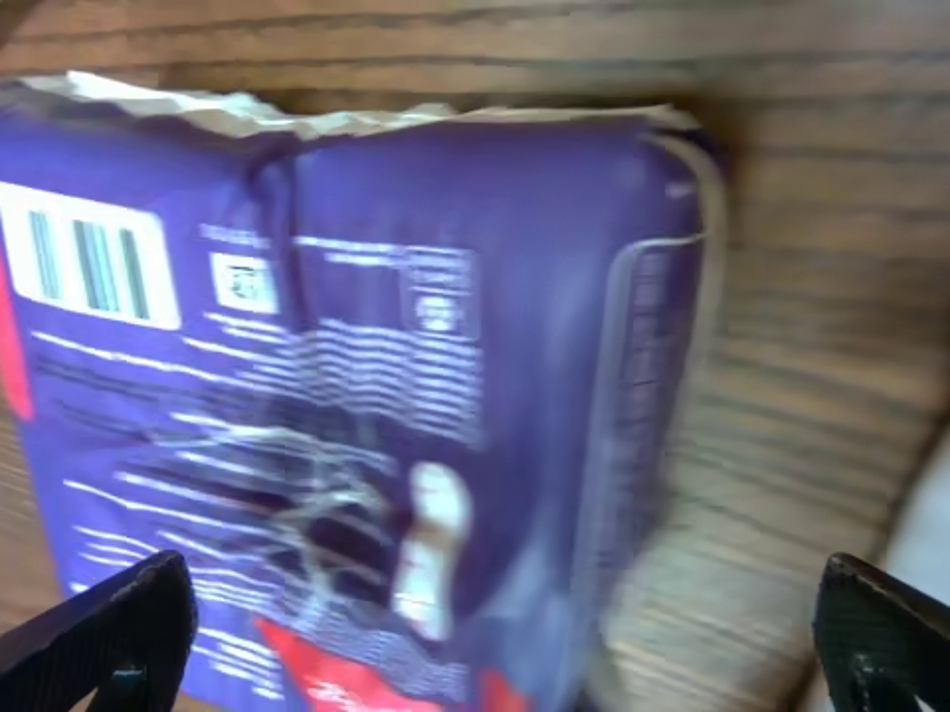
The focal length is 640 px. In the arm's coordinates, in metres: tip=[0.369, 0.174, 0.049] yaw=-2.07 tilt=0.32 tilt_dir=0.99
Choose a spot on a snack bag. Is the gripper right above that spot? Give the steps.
Snack bag: pixel (345, 309)
Spot straight below the gripper: (502, 583)
Error right in the picture ≈ -0.023 m
Error up in the picture ≈ 0.041 m
Picture right, in the arm's axes = (cos(yaw), sin(yaw)) = (cos(-2.07), sin(-2.07)) = (-0.479, -0.878)
Picture up, in the arm's axes = (-sin(yaw), cos(yaw)) = (0.878, -0.479)
Move = error right × picture right + error up × picture up = -0.023 × (-0.479, -0.878) + 0.041 × (0.878, -0.479) = (0.047, 0.001) m
Target = tip + move = (0.369, 0.174) + (0.047, 0.001) = (0.416, 0.175) m
Distance to move = √(0.047² + 0.001²) = 0.047 m
Lined up (within 0.02 m)? 0.047 ≥ 0.02, so no
